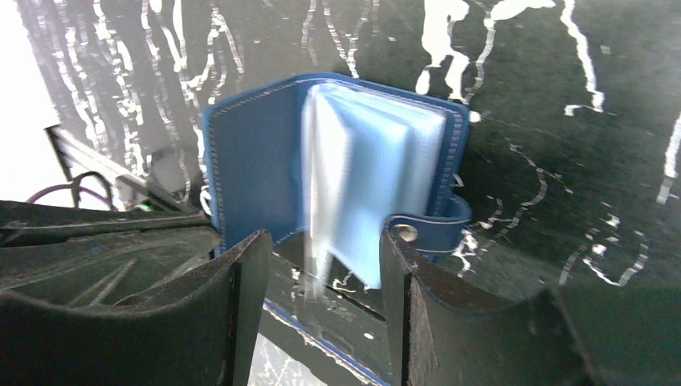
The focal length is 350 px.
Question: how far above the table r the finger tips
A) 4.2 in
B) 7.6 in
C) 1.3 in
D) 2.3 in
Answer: D) 2.3 in

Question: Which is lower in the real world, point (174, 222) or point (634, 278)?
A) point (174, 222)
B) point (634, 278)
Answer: B) point (634, 278)

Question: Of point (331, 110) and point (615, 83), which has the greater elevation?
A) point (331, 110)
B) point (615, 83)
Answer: A) point (331, 110)

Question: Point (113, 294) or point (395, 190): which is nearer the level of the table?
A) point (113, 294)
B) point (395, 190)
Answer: B) point (395, 190)

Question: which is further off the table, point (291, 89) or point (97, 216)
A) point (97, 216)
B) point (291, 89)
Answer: A) point (97, 216)

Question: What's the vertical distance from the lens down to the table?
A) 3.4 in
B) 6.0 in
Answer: B) 6.0 in

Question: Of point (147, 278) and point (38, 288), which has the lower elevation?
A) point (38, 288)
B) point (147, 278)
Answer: B) point (147, 278)

